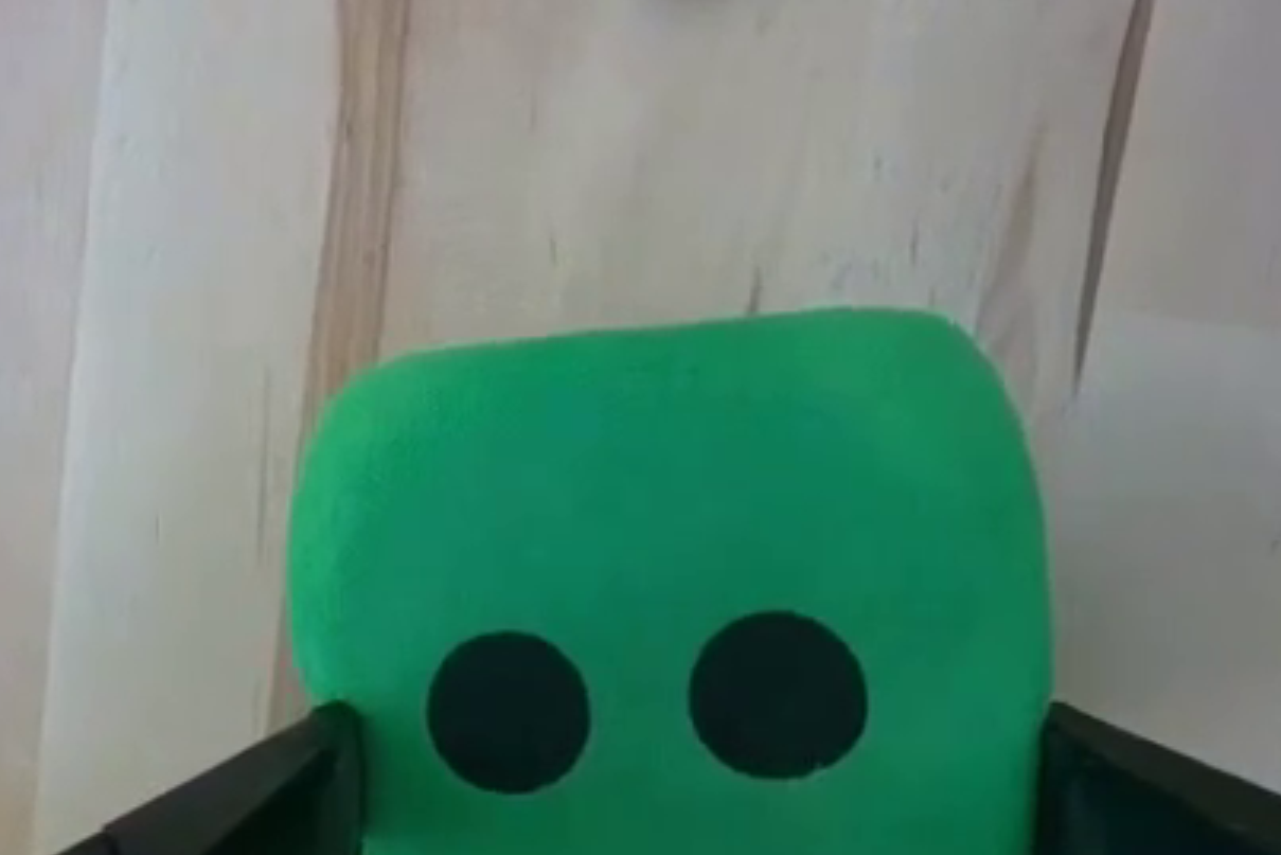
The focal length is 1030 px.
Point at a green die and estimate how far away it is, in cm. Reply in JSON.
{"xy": [672, 599], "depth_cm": 10.0}
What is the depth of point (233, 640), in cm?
18.8
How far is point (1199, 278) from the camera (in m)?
0.168
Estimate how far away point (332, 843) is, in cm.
9.3
